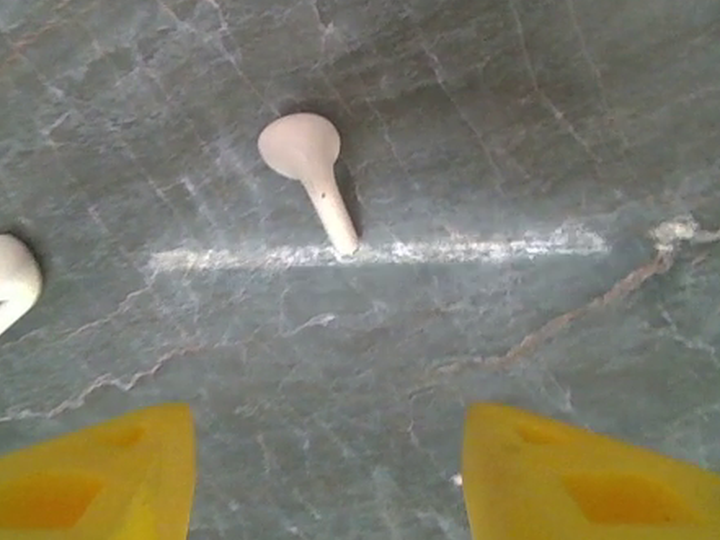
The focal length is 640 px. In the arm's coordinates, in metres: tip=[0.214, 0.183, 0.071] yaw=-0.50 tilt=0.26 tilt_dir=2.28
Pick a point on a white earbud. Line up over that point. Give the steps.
White earbud: pixel (10, 279)
Where the gripper would land: (388, 264)
Error right in the image ≈ -0.091 m
Error up in the image ≈ -0.010 m
Image right, in the arm's axes = (cos(yaw), sin(yaw)) = (cos(-0.50), sin(-0.50)) = (0.878, -0.479)
Image up, in the arm's axes = (-sin(yaw), cos(yaw)) = (0.479, 0.878)
Move = error right × image right + error up × image up = -0.091 × (0.878, -0.479) + (-0.010) × (0.479, 0.878) = (-0.085, 0.035) m
New position = tip + move = (0.214, 0.183) + (-0.085, 0.035) = (0.129, 0.218) m
Distance to move = √((-0.085)² + 0.035²) = 0.092 m
Lined up to begin with (within 0.02 m)? 0.092 ≥ 0.02, so no
